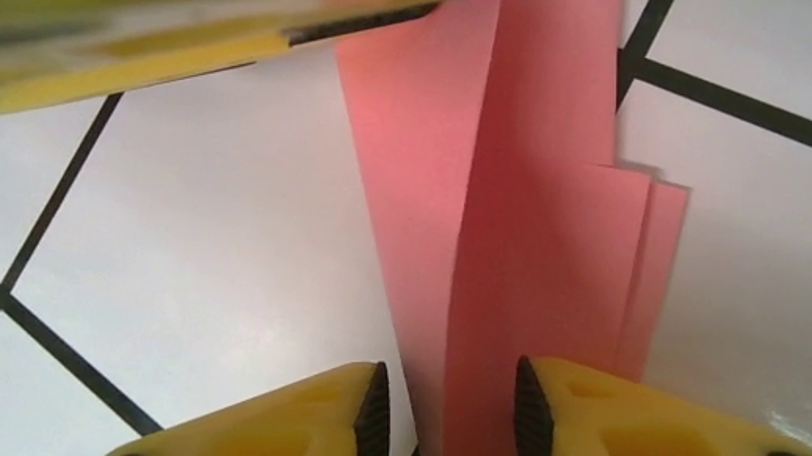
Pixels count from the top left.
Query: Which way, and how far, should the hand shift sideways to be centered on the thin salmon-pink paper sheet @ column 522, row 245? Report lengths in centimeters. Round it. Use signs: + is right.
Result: +1
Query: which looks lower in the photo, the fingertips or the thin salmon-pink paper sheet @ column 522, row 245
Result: the fingertips
